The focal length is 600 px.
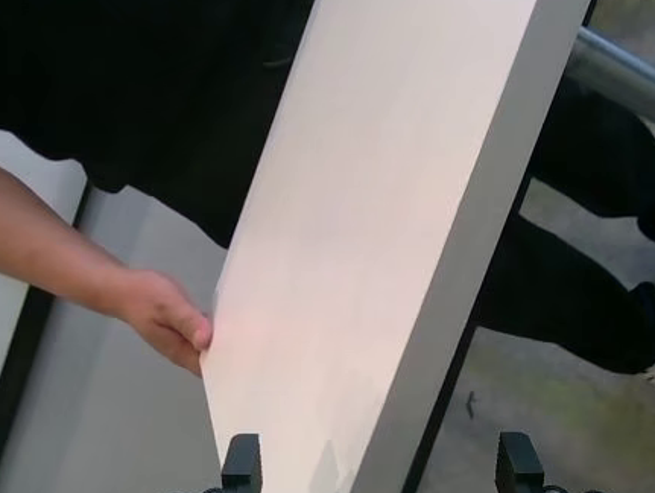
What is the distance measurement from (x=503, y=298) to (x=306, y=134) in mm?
497

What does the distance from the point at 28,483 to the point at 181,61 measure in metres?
1.11

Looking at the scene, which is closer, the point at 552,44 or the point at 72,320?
the point at 552,44

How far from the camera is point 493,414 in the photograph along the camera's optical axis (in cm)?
137.9

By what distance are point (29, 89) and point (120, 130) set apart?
8.8cm

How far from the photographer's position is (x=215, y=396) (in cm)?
38.8

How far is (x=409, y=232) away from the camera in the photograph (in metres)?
0.19

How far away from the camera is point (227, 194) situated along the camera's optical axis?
2.154 ft

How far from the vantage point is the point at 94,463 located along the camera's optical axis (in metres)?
1.32

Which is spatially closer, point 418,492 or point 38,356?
point 38,356

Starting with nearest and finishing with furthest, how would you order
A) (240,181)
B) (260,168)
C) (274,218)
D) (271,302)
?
(271,302) → (274,218) → (260,168) → (240,181)

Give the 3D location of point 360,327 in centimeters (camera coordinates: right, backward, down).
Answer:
(1.2, -20.4, 2.8)

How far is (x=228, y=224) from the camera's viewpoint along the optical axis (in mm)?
684

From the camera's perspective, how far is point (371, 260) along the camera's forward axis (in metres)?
0.21

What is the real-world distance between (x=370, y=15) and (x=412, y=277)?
0.655 feet

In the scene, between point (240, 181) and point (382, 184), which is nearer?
point (382, 184)

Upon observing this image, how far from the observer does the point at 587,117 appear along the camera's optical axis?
32.48 inches

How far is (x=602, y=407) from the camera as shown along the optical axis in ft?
3.54

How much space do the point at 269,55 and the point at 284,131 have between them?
190 millimetres

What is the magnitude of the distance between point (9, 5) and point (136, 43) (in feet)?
0.34

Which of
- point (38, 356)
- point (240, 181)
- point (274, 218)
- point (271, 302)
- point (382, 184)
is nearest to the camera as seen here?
point (382, 184)

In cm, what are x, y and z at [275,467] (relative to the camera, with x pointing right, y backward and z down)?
(-2.1, -23.7, 9.0)

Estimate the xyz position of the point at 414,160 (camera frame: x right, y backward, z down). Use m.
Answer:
(0.030, -0.208, -0.029)
